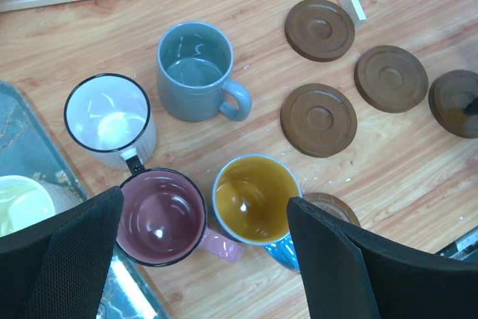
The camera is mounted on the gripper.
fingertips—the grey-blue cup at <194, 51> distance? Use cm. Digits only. 30.2
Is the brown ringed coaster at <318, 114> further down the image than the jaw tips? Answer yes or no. No
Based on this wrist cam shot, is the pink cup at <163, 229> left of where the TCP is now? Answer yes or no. Yes
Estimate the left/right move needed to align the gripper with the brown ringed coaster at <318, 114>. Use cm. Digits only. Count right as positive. 15.9
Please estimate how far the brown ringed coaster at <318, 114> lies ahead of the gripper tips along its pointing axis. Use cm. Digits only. 23.8
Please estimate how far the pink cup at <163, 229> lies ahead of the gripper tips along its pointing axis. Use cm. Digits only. 8.4
